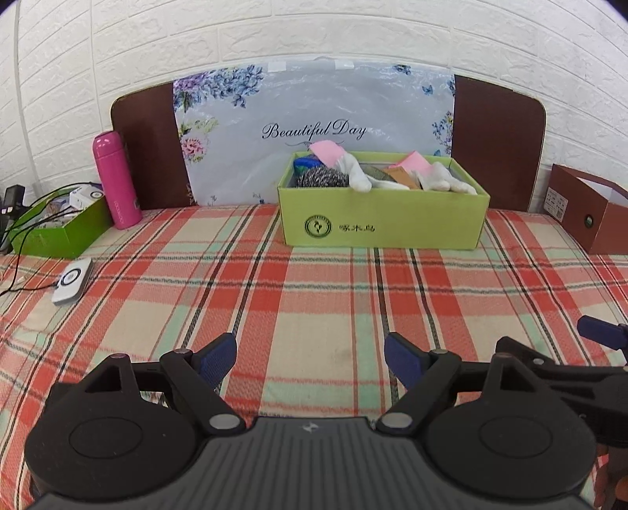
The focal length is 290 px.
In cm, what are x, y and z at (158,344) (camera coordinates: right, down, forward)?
(-16.0, 8.3, 27.1)

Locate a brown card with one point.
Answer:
(402, 176)

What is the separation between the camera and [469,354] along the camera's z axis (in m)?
0.246

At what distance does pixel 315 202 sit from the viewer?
0.352 m

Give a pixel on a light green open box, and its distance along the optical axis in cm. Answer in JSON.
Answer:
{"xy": [383, 220], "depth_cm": 35.9}

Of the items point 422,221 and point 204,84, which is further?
point 204,84

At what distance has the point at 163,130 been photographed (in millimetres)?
449

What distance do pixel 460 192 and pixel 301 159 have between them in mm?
231

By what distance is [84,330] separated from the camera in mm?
277

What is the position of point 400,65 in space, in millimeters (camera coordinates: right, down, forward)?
(143, -318, 367)

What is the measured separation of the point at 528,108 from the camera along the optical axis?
0.361 m

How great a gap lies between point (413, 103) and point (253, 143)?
277 mm

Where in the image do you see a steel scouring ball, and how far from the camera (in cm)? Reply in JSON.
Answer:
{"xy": [321, 177], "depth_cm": 36.8}

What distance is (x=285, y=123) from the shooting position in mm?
438

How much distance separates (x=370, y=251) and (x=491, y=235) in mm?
213

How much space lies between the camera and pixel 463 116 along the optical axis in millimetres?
398

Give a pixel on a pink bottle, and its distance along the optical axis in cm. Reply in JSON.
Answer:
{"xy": [116, 184], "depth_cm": 44.9}

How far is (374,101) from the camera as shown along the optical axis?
404 millimetres

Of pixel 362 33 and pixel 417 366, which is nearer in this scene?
pixel 417 366

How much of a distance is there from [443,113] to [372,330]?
0.376 metres

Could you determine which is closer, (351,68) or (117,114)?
(351,68)

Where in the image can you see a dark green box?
(58, 231)
